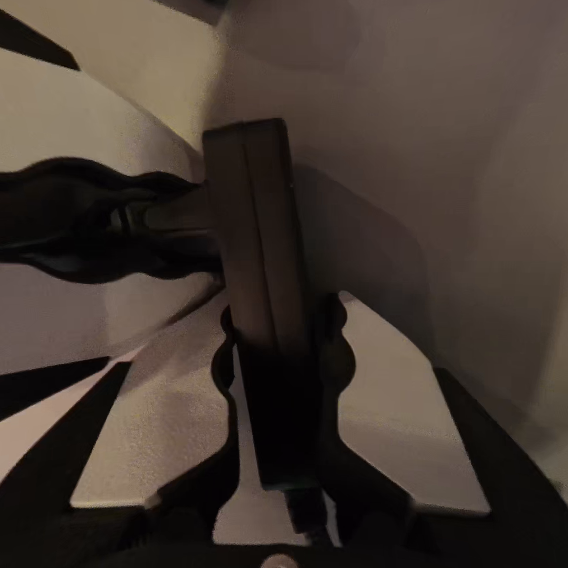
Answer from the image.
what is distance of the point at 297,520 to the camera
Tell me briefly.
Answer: 12.7 centimeters or so.
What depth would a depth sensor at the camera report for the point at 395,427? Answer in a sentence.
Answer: It's roughly 7.4 centimeters from the lens.
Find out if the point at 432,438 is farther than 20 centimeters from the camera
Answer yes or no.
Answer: no
